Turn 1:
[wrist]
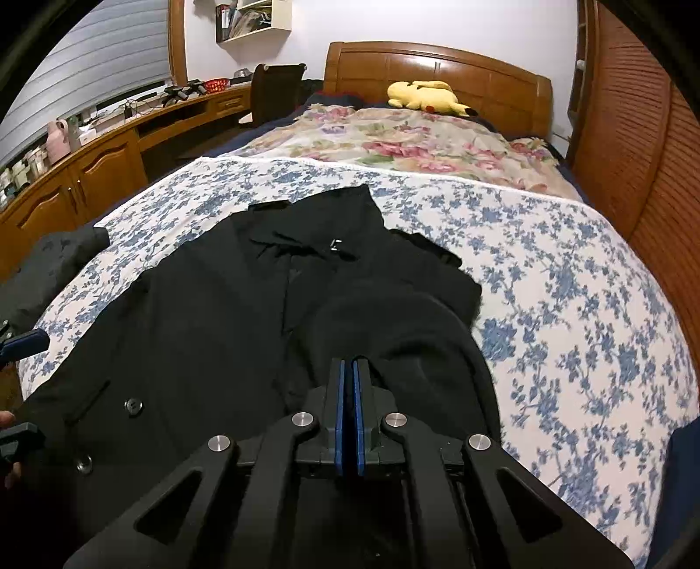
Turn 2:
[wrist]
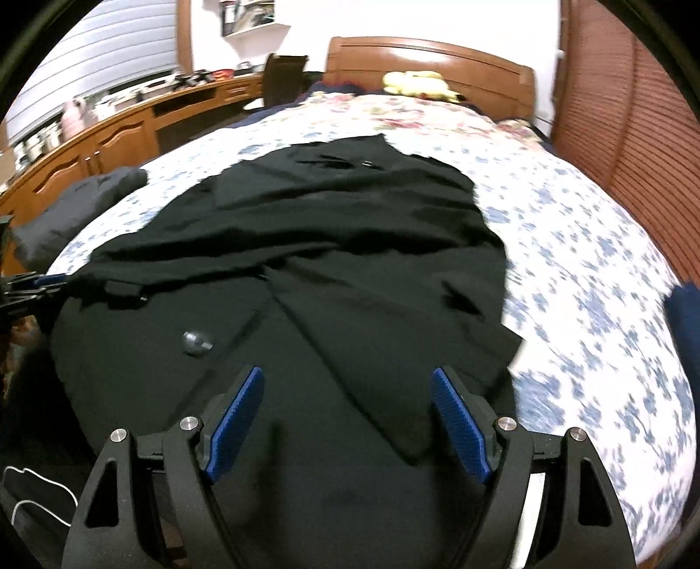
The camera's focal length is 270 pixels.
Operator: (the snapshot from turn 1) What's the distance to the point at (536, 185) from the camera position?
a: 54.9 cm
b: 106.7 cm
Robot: a
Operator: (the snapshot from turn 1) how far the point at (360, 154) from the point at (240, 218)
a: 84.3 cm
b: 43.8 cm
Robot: b
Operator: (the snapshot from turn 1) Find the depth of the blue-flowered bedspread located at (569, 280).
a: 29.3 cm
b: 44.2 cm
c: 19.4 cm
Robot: a
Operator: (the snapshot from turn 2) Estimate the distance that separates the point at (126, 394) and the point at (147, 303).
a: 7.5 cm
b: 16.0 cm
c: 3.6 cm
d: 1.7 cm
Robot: a
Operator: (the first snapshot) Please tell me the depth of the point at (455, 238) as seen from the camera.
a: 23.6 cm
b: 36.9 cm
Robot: b
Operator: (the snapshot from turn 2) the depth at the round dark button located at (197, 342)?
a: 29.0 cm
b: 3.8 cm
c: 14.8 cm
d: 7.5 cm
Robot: c
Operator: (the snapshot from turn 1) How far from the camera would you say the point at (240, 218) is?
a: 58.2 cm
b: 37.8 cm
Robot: b
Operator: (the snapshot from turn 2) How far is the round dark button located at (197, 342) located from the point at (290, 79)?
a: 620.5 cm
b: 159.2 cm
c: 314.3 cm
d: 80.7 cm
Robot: b
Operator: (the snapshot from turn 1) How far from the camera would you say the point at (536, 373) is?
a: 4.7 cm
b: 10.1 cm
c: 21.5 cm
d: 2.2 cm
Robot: c
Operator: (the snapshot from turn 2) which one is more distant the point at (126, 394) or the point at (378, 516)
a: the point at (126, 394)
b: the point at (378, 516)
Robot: a
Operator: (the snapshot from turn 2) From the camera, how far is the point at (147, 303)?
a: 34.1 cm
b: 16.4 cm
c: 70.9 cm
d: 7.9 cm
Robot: b
